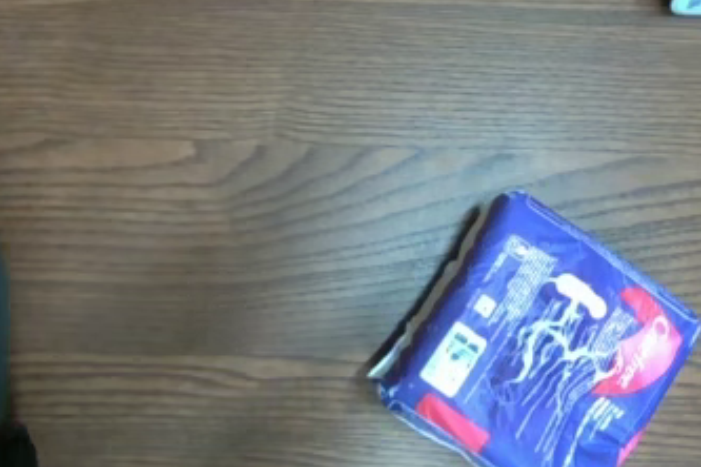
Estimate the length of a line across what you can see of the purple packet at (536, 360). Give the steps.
Actual size ~ 12.6 cm
Opposite edges: (469, 460), (610, 253)
Apparent size = sqrt((610 - 469)**2 + (460 - 253)**2) = 250 px
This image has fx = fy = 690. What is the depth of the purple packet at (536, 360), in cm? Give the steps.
Distance from the camera = focal length * actual size / apparent size = 690 * 12.6 / 250 = 34.8 cm
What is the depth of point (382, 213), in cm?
40.3
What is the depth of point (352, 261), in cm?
39.9
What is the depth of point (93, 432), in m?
0.38
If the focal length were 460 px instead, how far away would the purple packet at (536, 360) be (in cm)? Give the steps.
Distance from the camera = focal length * actual size / apparent size = 460 * 12.6 / 250 = 23.2 cm
